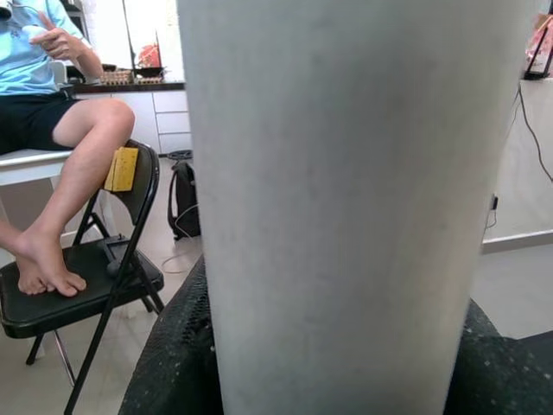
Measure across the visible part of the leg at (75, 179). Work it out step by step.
Physical size: about 48.1 cm
Edges: (46, 279), (99, 99)
Size in pixels = sqrt((99 - 46)^2 + (279 - 99)^2) = 188 px
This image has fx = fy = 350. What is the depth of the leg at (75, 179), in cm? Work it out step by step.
Depth = focal length * physical size / size in pixels = 350 * 48.1 / 188 = 89.5 cm
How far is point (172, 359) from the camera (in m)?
0.058
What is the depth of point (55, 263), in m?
0.801
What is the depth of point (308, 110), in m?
0.050
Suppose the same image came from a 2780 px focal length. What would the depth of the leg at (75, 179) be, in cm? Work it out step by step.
Depth = focal length * physical size / size in pixels = 2780 * 48.1 / 188 = 711.3 cm
